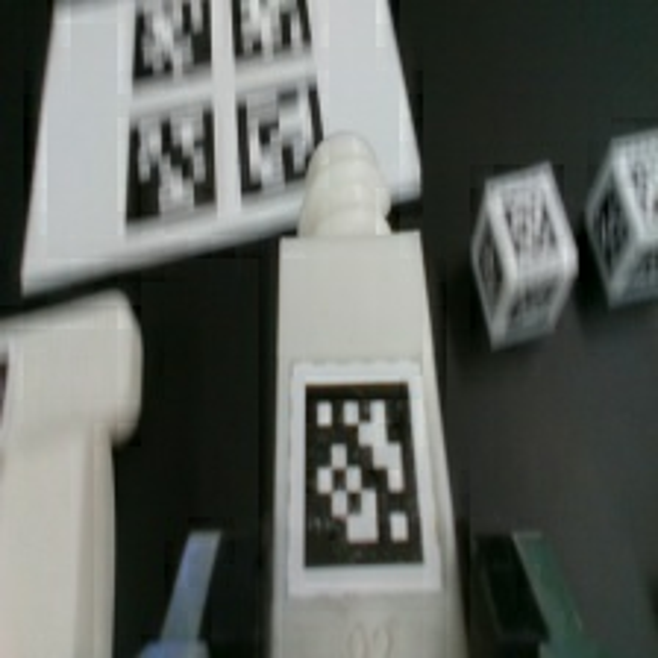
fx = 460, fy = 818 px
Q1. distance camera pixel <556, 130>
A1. 24.3 centimetres

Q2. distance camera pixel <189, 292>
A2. 22.3 centimetres

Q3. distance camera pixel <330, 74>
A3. 25.9 centimetres

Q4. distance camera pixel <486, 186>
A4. 23.6 centimetres

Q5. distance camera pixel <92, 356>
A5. 19.2 centimetres

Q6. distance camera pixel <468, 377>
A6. 20.8 centimetres

